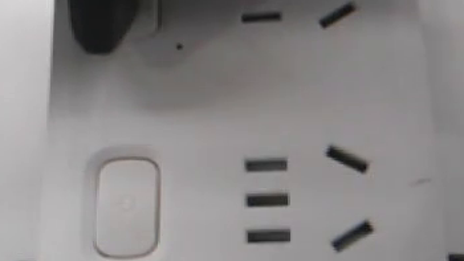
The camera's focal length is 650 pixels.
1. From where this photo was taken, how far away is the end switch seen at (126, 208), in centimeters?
11.1 cm
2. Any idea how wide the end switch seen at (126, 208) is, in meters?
0.011 m
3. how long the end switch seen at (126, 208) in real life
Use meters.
0.017 m
